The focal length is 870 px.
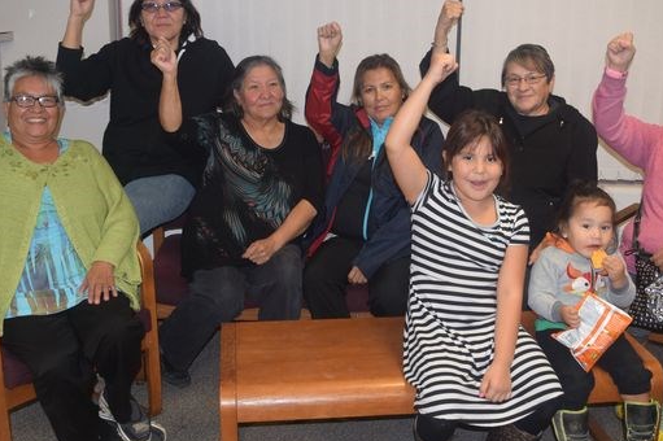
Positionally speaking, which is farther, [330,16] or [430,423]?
[330,16]

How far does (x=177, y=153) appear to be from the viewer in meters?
3.28

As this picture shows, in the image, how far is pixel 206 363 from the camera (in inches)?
136

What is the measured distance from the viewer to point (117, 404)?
2.75 m

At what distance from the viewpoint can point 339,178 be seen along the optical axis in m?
3.25

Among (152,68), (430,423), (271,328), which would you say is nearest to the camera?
(430,423)

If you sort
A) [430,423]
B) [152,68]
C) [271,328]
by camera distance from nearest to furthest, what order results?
[430,423], [271,328], [152,68]

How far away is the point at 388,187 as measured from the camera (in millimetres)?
3159

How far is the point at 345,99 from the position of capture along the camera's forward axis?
391 cm

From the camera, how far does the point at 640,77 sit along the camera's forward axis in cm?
382

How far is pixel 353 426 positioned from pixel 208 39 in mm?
1744

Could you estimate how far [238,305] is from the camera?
3.05 metres

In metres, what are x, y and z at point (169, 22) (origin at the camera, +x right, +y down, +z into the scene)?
(-0.64, -0.79, 3.42)

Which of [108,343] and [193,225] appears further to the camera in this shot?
[193,225]

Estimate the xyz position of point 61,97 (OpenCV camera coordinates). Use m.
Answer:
(-0.88, -0.40, 2.80)

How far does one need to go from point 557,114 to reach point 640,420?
115 cm

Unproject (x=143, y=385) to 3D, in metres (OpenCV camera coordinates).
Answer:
(-0.71, 0.62, 3.27)

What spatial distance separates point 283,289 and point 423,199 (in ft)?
2.47

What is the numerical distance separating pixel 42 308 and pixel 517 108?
5.86 feet

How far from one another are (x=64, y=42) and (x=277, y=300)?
1.35 m

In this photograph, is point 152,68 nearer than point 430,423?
No

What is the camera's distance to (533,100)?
10.2 feet

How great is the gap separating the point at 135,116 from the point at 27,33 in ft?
2.74
